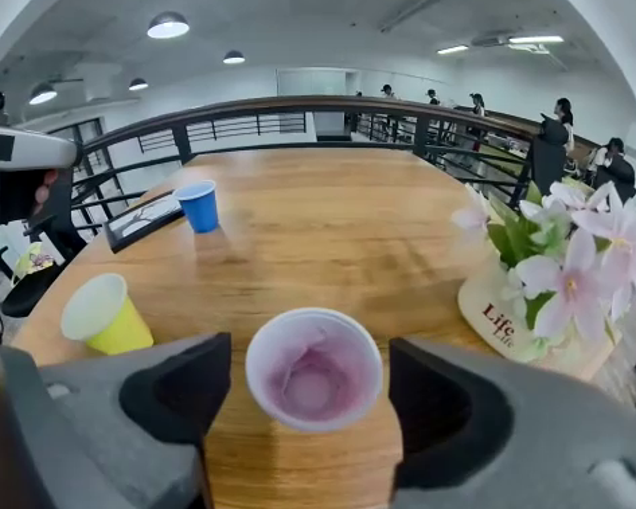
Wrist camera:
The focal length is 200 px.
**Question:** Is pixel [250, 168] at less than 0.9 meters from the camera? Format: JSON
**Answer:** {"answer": true}

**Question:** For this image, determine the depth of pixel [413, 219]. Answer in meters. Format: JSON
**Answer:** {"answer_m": 0.381}

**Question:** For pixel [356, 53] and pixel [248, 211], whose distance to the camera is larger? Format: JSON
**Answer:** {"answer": "pixel [356, 53]"}

